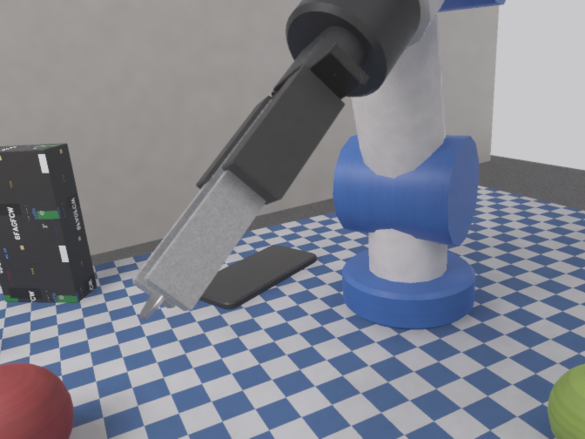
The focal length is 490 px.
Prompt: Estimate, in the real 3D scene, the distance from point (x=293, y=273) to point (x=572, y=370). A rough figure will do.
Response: 0.32 meters

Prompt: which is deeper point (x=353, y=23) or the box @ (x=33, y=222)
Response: the box @ (x=33, y=222)

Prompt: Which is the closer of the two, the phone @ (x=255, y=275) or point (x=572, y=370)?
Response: point (x=572, y=370)

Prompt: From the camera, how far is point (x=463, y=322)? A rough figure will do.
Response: 0.44 meters

